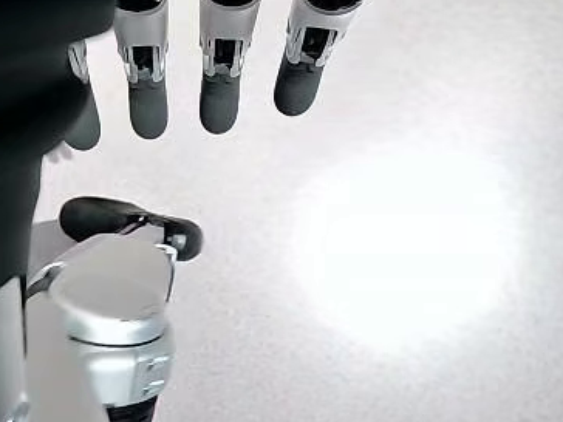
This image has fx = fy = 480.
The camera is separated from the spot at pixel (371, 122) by 26.5 in.
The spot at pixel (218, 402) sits 25.4 in from the camera.
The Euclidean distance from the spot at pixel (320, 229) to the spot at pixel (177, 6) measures 14.4 in.
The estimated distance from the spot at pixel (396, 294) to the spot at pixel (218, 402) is 11.1 in.
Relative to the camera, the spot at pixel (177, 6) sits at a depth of 26.0 in.
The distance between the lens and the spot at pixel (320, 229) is 26.2 in.
